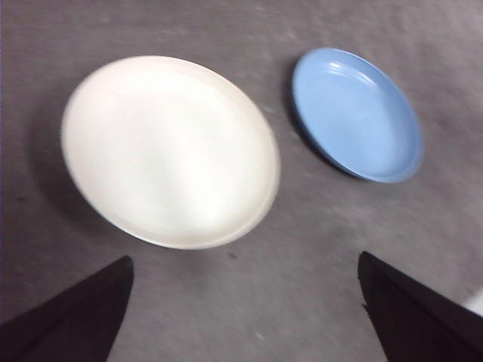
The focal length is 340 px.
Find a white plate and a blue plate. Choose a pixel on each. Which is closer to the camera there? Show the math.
White plate: at (170, 151), depth ≈ 34.6 cm
Blue plate: at (356, 115), depth ≈ 48.4 cm
Comparison: 34.6 < 48.4
Answer: white plate
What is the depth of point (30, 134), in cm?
30.1
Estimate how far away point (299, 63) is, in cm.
44.8
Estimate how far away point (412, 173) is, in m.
0.487
